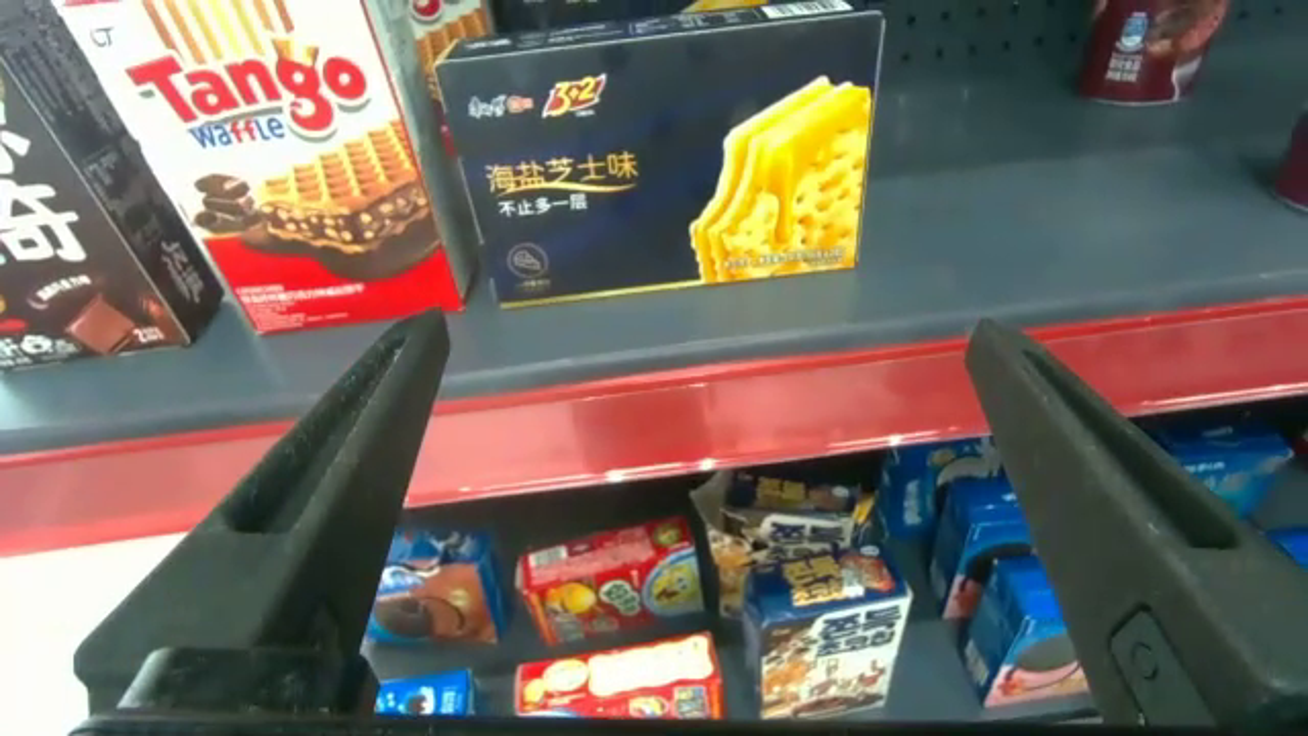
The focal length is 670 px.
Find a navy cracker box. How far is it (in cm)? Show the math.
Pixel: (665, 152)
Endpoints: (463, 175), (871, 130)
Apparent size = √((871 - 463)² + (175 - 130)²) = 410 px
Actual size ≈ 15.8 cm
Distance from the camera = focal length · actual size / apparent size = 670 · 15.8 / 410 = 25.8 cm
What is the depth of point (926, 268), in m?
0.282
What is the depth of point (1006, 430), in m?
0.109
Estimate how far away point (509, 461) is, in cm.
25.6
